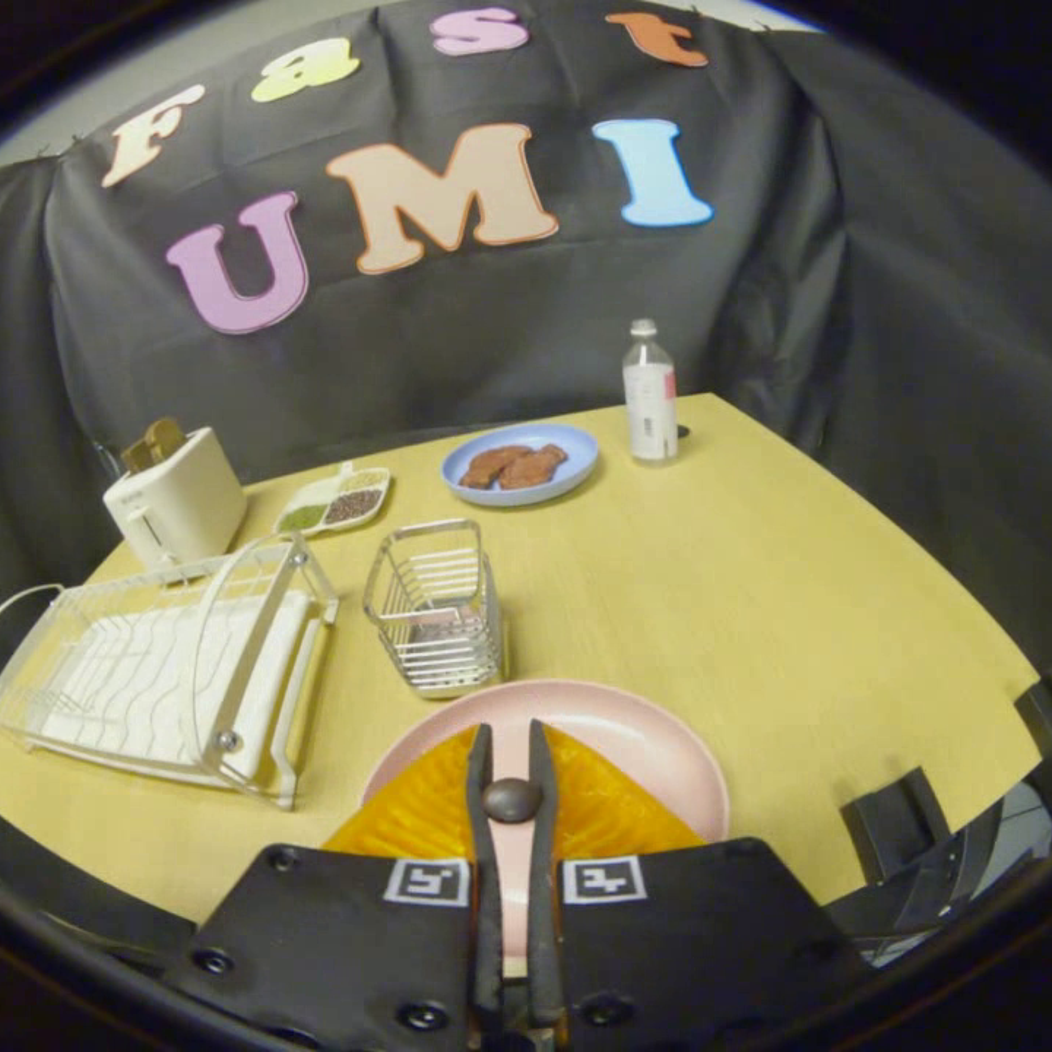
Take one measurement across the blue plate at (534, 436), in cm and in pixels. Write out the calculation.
True span: about 19.9 cm
Edge pixels: (446, 484), (596, 446)
Span in pixels = sqrt((596 - 446)^2 + (484 - 446)^2) = 155 px
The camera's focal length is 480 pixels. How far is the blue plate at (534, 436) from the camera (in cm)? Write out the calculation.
Distance = focal length * true span / span in pixels = 480 * 19.9 / 155 = 61.6 cm
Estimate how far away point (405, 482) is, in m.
0.650
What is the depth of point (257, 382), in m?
0.777
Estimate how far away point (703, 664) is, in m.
0.321
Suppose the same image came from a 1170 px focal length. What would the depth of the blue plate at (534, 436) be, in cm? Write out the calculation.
Distance = focal length * true span / span in pixels = 1170 * 19.9 / 155 = 150.2 cm
